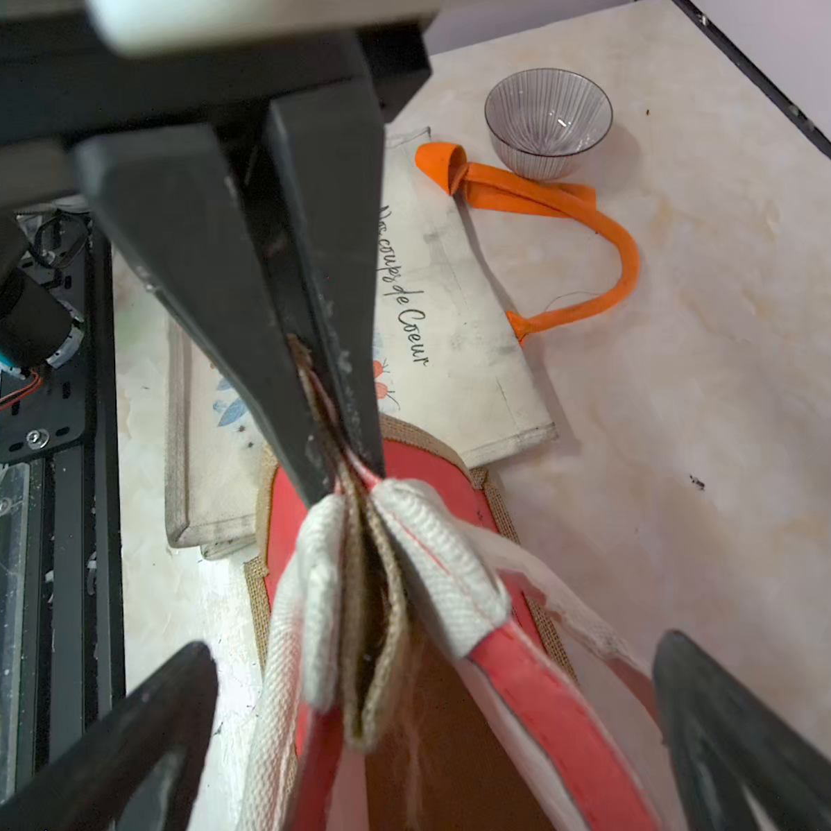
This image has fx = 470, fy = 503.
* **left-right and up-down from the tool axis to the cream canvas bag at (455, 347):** right: 0.5 inches / down: 1.7 inches
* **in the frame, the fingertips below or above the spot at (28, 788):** above
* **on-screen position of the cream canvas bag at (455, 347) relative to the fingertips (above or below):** above
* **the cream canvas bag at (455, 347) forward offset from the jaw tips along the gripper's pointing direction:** 11.3 inches
